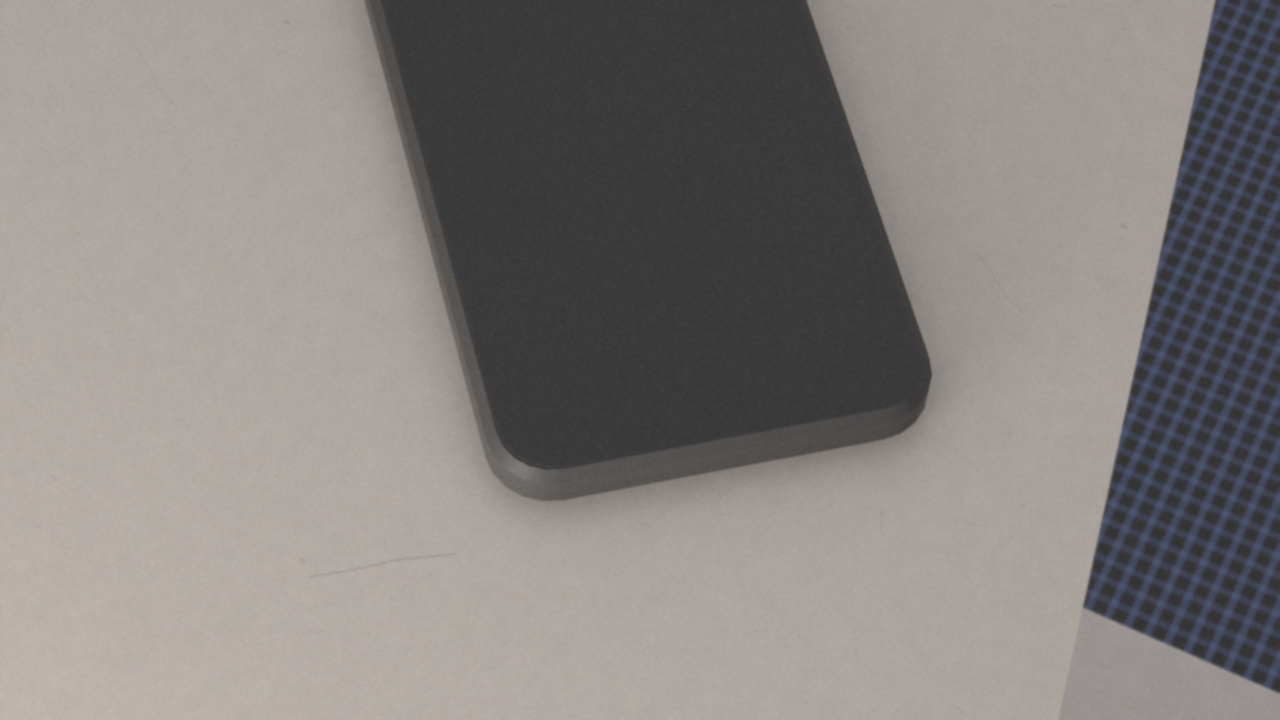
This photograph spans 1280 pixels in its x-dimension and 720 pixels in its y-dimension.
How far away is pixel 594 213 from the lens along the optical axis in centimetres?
55.4

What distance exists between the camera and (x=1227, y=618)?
2159 millimetres

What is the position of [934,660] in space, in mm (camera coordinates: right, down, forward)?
(43, 43, 526)

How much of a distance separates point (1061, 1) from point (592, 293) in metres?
0.101

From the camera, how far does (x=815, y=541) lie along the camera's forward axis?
535 millimetres

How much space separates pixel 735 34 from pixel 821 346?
0.059m

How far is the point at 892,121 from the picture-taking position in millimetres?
577

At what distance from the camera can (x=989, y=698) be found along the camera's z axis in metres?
0.523

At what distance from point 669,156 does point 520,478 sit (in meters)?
0.061

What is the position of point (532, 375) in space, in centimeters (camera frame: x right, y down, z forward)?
(-1.6, 0.2, 53.8)

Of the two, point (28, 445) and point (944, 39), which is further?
point (944, 39)

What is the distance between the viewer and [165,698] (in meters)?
0.515

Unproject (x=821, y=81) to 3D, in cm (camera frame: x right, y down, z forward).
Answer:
(2.8, -4.4, 57.0)

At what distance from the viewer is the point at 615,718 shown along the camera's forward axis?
51.8cm

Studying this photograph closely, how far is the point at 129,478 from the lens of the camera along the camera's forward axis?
21.03 inches

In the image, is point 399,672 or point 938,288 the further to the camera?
point 938,288

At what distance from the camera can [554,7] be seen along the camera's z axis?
22.63 inches

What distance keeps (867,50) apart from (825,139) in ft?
0.087

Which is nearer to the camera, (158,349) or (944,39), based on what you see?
(158,349)

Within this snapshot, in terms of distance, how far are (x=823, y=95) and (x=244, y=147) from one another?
0.091 metres

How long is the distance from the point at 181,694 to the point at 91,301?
0.068 meters
